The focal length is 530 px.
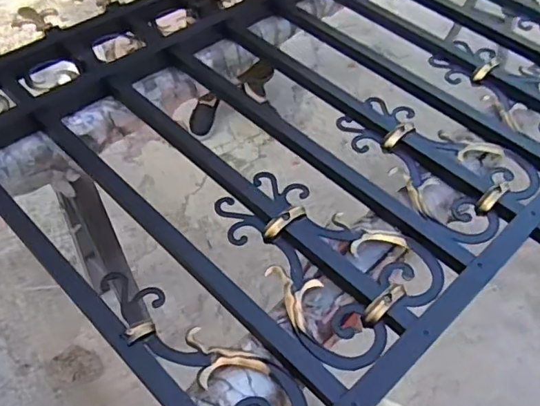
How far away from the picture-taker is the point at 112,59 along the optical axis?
96.4cm

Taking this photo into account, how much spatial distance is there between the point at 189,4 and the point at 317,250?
2.124 feet

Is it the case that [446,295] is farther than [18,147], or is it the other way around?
[18,147]

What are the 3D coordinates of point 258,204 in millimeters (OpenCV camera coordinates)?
(-16, 4, 757)

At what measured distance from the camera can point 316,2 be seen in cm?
116.8

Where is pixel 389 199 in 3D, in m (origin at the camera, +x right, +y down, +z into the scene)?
(0.178, -0.002, 0.780)

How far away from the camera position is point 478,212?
0.77 m

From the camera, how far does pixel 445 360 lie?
4.471 feet

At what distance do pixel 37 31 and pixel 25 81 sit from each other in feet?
0.51

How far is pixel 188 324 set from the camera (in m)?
1.43

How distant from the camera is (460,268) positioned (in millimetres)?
693

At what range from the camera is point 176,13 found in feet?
3.54

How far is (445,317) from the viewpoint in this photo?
0.64 m

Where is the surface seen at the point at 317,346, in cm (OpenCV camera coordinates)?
(5.9, 17.6, 63.3)

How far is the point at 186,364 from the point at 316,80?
56.4 cm

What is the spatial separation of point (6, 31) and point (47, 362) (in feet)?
2.62

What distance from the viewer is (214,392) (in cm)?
59.6

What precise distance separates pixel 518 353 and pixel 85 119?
1210 mm

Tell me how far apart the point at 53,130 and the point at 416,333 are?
0.63 metres
